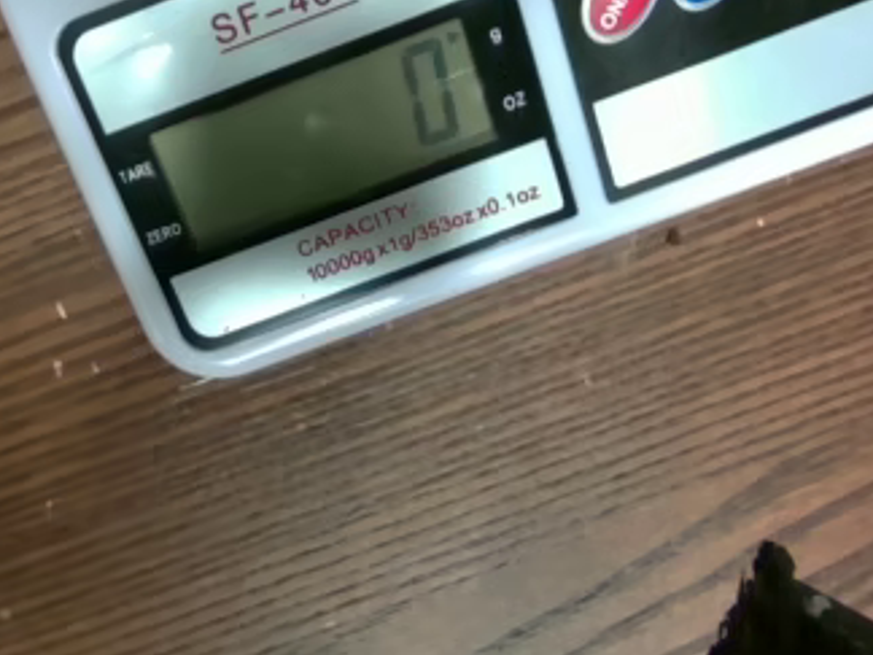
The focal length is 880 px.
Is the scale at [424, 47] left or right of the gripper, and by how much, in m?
0.015 m right, approximately.
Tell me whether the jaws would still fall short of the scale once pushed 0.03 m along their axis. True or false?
True.
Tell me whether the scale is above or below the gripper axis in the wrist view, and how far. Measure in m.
Nudge it 0.049 m up.
